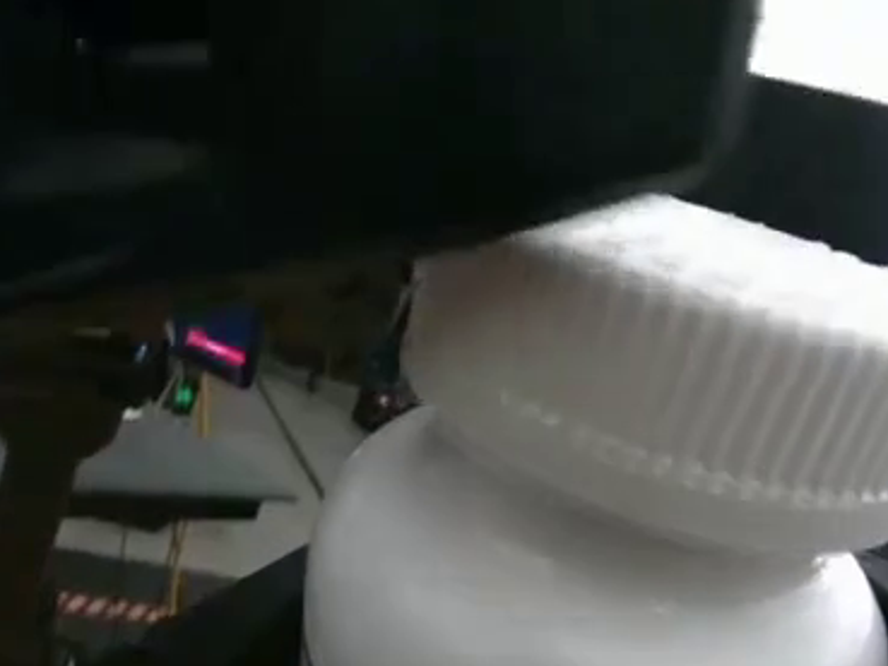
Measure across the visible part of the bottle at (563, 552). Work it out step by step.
Physical span ≈ 6.2 cm
Opposite edges: (335, 487), (886, 644)
Apparent span = √((886 - 335)² + (644 - 487)²) = 573 px
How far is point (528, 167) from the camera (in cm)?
6.1
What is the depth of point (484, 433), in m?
0.072
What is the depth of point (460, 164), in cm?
6.3
